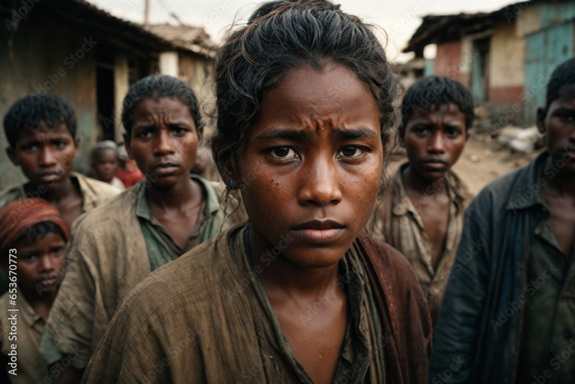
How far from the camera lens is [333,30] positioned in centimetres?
132

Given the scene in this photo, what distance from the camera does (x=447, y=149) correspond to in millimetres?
2961

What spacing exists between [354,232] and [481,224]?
1.11 metres

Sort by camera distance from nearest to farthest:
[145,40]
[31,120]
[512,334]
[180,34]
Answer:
[512,334] < [31,120] < [145,40] < [180,34]

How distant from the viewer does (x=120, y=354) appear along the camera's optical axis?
1.29 metres

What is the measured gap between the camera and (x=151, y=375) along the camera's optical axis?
4.07ft

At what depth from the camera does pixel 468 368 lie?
6.83ft

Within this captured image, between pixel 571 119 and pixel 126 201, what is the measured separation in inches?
89.1

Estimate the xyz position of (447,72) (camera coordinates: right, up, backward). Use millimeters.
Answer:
(6583, 4911, -17891)

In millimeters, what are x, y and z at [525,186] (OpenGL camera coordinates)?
(1153, 28, -2104)

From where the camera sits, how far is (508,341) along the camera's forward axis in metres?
2.01

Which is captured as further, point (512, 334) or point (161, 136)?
point (161, 136)

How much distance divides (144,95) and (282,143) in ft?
4.94

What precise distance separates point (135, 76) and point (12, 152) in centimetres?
935

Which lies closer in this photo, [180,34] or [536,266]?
[536,266]

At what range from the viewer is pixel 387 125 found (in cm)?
152

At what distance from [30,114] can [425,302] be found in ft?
9.29

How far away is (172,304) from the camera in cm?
129

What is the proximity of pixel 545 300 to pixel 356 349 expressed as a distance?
1132 millimetres

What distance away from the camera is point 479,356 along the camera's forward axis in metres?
2.08

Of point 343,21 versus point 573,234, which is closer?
point 343,21

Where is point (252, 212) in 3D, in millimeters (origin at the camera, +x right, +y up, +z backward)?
(-108, -63, -1322)

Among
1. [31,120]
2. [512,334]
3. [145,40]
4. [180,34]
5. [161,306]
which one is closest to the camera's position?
[161,306]
